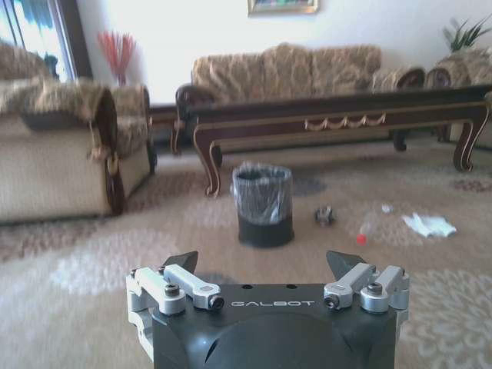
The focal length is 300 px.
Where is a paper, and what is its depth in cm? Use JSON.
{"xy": [430, 224], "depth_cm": 118.4}
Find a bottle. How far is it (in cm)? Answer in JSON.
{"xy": [367, 227], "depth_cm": 114.3}
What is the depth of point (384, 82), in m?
2.909
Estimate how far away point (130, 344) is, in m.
0.737
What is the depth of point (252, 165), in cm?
124.8
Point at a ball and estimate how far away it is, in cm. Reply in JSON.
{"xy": [324, 216], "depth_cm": 126.2}
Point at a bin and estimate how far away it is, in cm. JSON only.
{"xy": [264, 205], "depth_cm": 107.9}
